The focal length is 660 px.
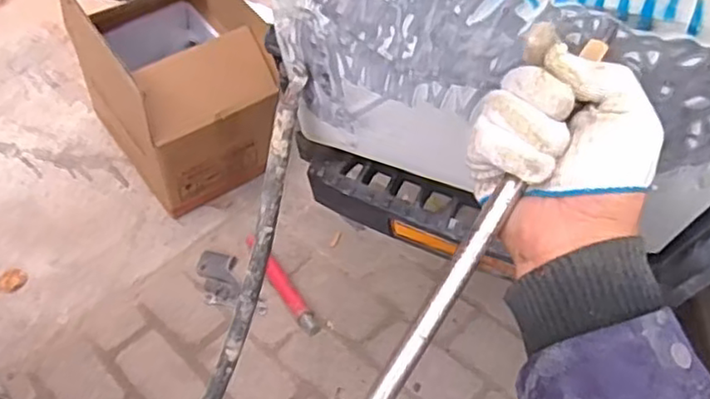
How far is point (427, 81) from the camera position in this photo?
555 millimetres

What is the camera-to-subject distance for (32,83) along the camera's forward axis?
1477mm

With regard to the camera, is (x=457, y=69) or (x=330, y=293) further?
(x=330, y=293)

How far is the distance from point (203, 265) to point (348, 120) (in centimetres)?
67.1

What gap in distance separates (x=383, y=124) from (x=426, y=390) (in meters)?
0.56

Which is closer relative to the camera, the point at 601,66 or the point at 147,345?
the point at 601,66

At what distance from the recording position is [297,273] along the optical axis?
3.945 feet

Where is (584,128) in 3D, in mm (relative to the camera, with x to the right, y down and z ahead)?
(134, -42, 389)

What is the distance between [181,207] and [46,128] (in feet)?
1.25

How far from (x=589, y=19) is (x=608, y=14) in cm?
1.3

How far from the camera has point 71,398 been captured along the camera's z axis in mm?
1071

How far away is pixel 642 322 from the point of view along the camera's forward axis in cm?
34.4

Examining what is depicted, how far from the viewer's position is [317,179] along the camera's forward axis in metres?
0.73

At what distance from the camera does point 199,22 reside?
4.564ft

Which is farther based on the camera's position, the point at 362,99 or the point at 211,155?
the point at 211,155

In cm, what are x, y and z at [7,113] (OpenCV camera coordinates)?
(-75.0, -18.5, 143.3)

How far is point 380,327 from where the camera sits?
1.08m

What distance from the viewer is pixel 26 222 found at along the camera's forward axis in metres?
1.28

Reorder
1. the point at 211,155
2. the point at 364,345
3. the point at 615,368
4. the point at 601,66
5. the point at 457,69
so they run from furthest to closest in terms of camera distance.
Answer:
the point at 211,155, the point at 364,345, the point at 457,69, the point at 601,66, the point at 615,368

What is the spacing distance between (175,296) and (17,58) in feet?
2.42

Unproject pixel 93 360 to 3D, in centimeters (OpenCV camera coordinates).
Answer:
(-43.9, 27.0, 111.7)

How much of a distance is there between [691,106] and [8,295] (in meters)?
1.15

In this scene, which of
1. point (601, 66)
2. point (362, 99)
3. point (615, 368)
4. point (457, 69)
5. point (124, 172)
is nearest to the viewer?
point (615, 368)
